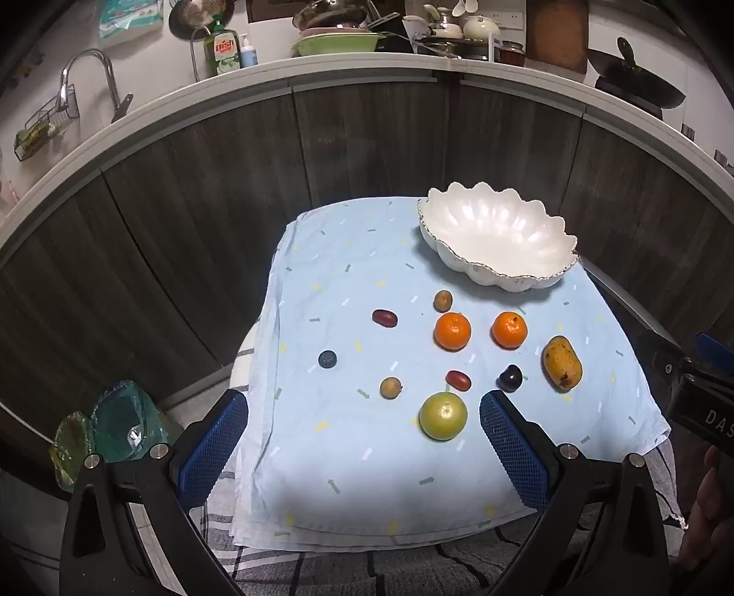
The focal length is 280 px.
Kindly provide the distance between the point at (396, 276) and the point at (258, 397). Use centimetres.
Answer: Just about 26.2 centimeters.
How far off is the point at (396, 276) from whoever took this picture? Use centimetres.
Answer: It's roughly 42.6 centimeters from the lens.
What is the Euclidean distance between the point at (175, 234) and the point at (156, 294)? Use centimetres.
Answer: Around 15.4 centimeters.
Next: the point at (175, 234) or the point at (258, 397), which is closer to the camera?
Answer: the point at (258, 397)
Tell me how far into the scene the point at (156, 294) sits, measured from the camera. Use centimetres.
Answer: Depth: 51.4 centimeters.
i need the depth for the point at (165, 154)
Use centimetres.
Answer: It's roughly 35.9 centimeters from the lens.
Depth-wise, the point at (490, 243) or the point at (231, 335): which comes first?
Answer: I'd say the point at (490, 243).
